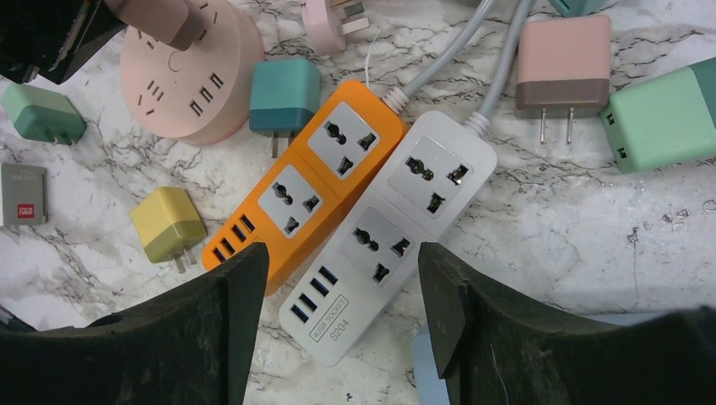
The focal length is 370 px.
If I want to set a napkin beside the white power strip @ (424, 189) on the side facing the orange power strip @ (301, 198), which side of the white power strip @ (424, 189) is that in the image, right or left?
left
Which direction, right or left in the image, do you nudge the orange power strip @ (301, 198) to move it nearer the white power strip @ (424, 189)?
right
